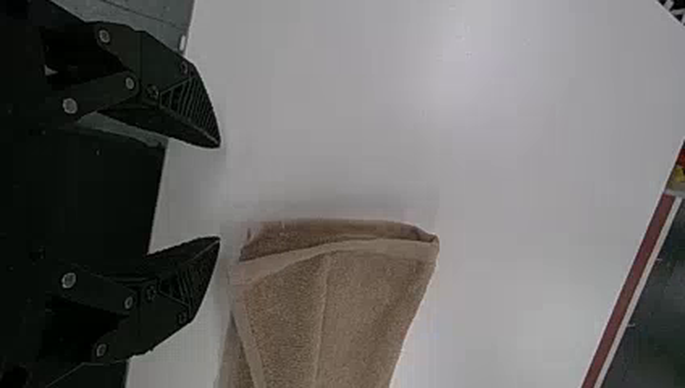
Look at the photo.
Q: Determine whether the spot at x=456, y=102 is positioned at a distance of less than 60 centimetres from the camera. (Y/N)
A: Y
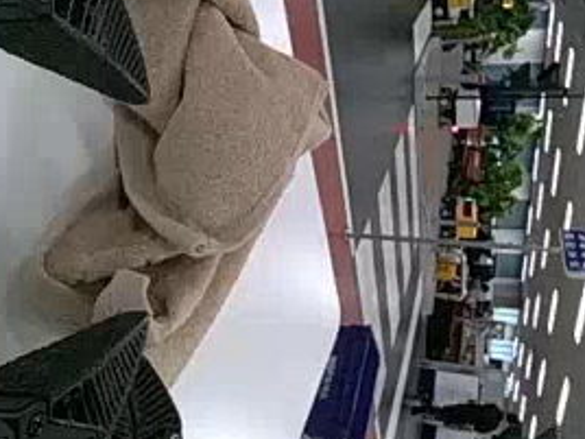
Q: Determine whether the towel near x=232, y=129 is positioned at a distance of less than 70 centimetres from the camera. (Y/N)
A: Y
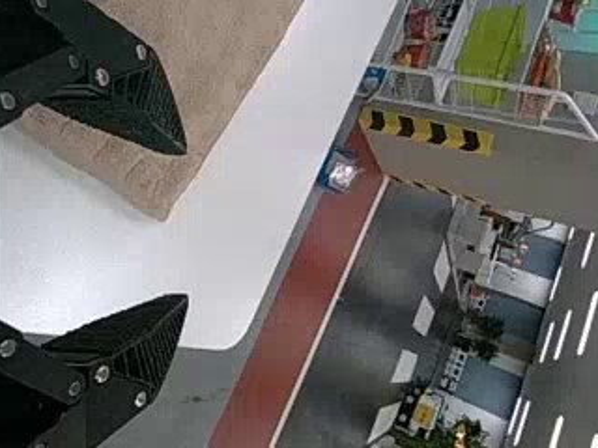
Q: Determine whether the spot at x=430, y=359 is positioned at a distance of less than 2000 centimetres from the camera. (Y/N)
A: Y
